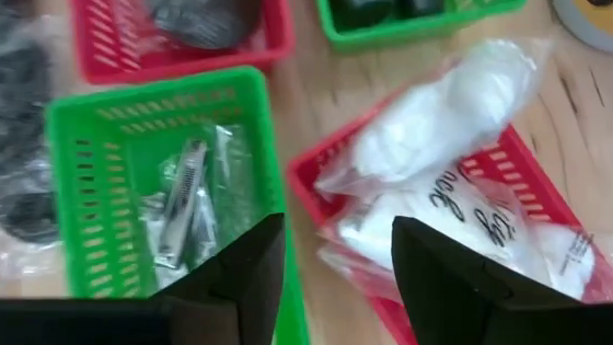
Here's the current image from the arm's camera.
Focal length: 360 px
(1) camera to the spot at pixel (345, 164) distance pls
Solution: 17.4 cm
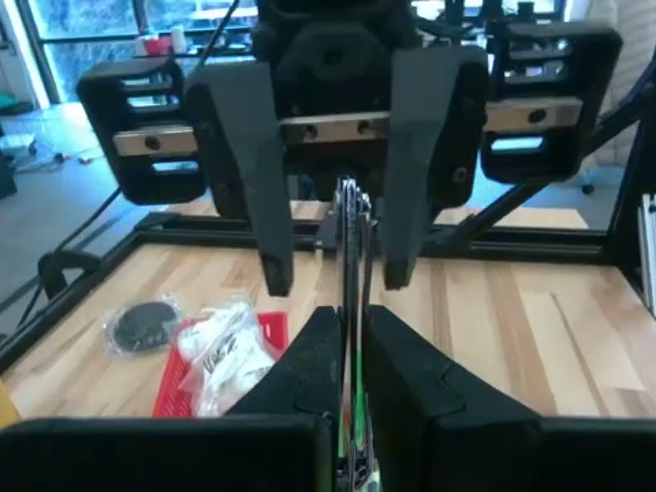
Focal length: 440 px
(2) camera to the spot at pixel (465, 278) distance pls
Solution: 60.8 cm
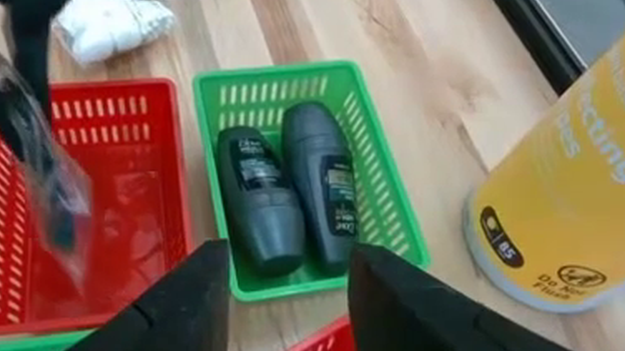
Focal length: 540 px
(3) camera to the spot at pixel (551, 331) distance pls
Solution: 37.0 cm
